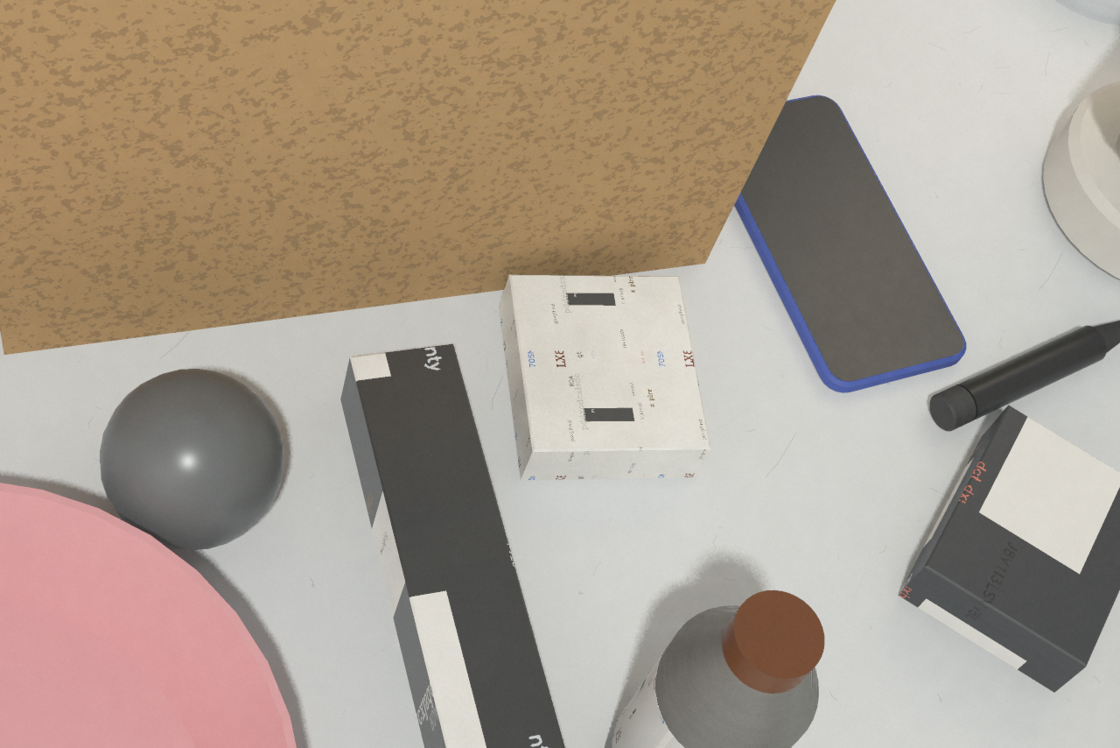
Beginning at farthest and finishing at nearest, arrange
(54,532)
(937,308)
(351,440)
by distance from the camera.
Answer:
1. (937,308)
2. (351,440)
3. (54,532)

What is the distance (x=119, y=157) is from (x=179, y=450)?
104mm

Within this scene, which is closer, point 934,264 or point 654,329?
point 654,329

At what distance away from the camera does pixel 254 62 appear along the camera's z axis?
0.61 metres

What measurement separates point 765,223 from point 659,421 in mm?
132

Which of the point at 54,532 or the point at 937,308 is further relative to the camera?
the point at 937,308

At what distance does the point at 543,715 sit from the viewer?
2.150ft

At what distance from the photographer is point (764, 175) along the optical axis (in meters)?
0.84

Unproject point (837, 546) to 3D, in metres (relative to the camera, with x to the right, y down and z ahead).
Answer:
(0.114, 0.071, 0.757)

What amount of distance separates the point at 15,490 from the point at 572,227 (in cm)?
24.7

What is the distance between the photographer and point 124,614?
661 mm

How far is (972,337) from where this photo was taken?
0.83 meters

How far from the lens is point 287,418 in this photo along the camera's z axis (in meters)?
0.73

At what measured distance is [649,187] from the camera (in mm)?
747

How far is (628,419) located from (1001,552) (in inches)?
6.23

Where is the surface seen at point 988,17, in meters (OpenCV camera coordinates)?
(0.216, -0.180, 0.931)

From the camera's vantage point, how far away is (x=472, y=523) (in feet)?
2.26

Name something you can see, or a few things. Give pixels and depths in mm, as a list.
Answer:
- bottle (731, 680): 591 mm
- phone (843, 255): 824 mm
